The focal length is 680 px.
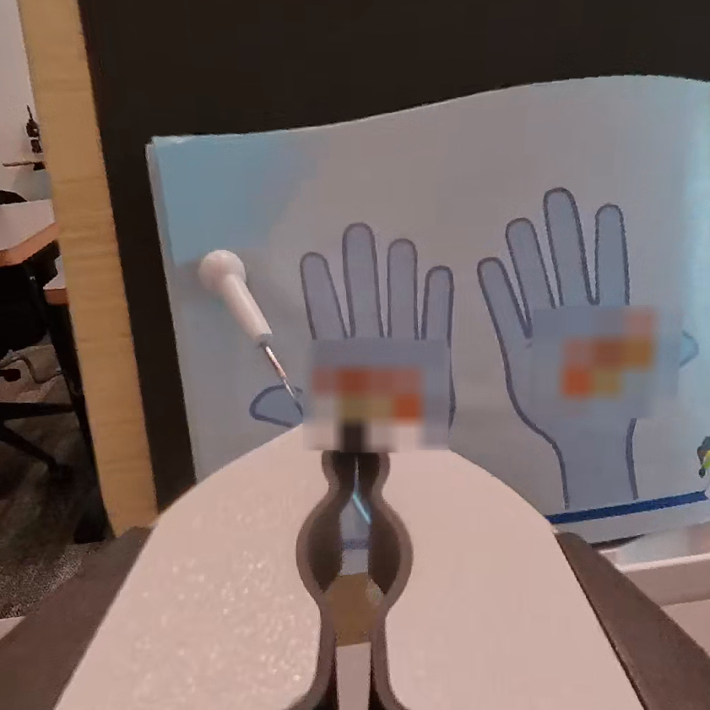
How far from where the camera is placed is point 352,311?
0.160 meters

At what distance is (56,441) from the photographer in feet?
7.478

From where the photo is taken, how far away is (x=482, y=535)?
0.092m

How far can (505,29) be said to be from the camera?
170 millimetres

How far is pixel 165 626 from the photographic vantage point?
0.075 m

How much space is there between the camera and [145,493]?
0.159m

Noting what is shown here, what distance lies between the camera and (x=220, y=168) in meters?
0.163

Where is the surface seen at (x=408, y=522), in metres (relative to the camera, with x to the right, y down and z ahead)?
(0.008, 0.025, 0.094)

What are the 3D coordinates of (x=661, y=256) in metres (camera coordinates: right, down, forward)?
(0.072, -0.021, 0.164)

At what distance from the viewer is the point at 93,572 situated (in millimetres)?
83

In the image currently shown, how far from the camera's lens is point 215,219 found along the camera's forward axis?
0.162 metres

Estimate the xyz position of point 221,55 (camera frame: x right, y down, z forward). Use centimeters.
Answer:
(-3.0, -6.4, 16.7)
